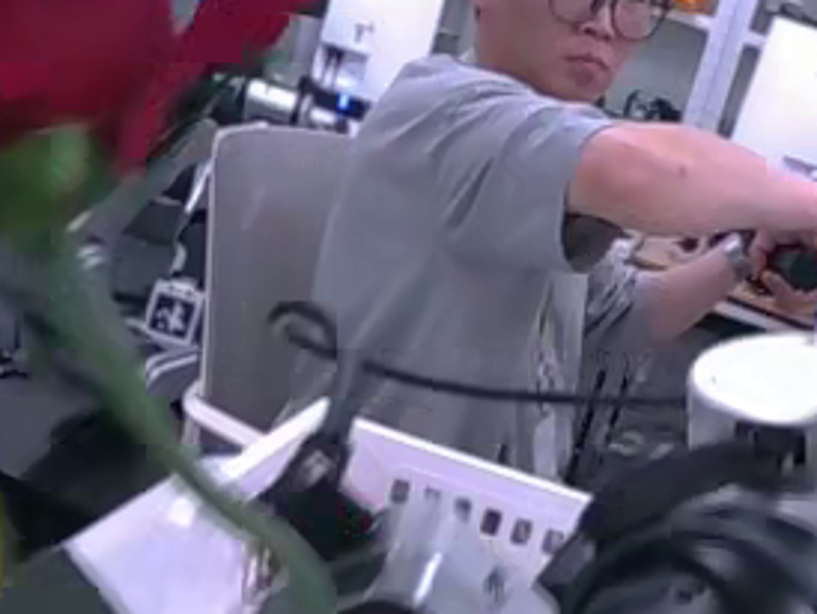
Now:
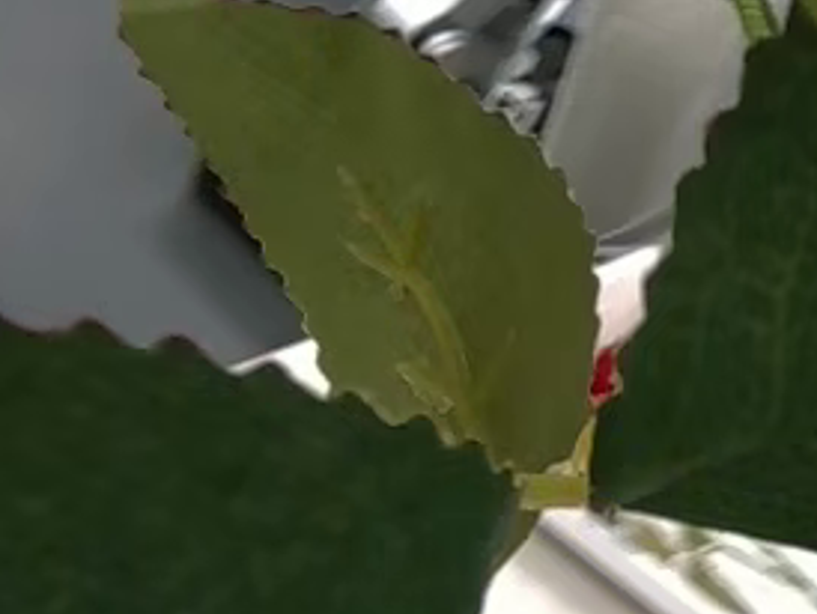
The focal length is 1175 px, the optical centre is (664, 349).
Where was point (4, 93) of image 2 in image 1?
out of view
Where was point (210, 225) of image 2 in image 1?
out of view
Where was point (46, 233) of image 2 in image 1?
out of view
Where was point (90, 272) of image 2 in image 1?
out of view
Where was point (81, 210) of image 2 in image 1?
out of view
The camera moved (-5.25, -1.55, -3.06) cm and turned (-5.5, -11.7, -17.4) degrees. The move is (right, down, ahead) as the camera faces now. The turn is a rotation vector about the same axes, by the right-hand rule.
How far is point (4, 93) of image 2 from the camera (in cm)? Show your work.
Match in image 1: out of view, so can't triangulate
Depth: about 234.9 cm
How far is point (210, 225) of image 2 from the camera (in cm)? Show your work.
Match in image 1: out of view, so can't triangulate
Depth: about 236.9 cm
